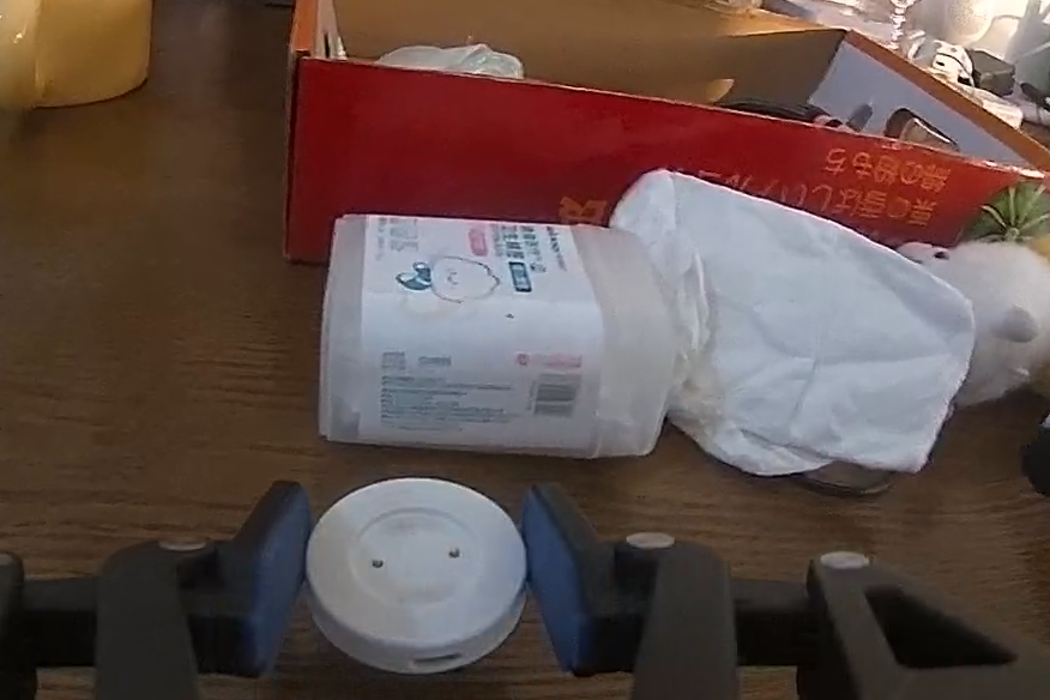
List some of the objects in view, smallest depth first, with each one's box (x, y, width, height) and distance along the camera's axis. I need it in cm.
- white plastic jar: [319, 216, 358, 241]; 20.1 cm
- white tissue: [610, 171, 363, 304]; 23.4 cm
- white tissue: [378, 43, 146, 36]; 32.8 cm

